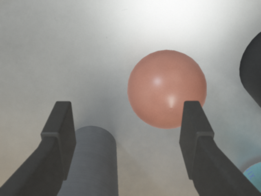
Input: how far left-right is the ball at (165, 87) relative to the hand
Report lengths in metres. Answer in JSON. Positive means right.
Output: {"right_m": 0.025}
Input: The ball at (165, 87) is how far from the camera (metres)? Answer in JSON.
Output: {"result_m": 0.174}
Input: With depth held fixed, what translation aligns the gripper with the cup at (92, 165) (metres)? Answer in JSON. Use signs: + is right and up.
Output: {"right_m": -0.028, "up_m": -0.076}
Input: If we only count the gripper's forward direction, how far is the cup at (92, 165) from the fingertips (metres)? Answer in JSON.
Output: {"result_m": 0.052}
